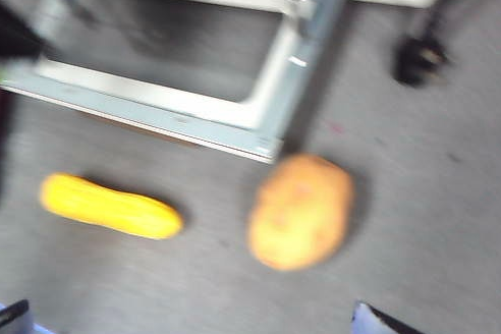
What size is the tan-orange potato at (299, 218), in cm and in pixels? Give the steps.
Actual size ≈ 8.5 cm
Endpoints: (284, 270), (318, 157)
Size in pixels = sqrt((318 - 284)^2 + (270 - 157)^2) = 118 px
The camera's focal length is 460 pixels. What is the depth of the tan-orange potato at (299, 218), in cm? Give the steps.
Depth = focal length * actual size / size in pixels = 460 * 8.5 / 118 = 33.1 cm
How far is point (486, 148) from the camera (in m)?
0.337
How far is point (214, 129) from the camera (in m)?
0.371
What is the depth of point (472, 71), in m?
0.353
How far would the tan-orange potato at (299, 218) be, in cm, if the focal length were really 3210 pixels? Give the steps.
Depth = focal length * actual size / size in pixels = 3210 * 8.5 / 118 = 231.2 cm
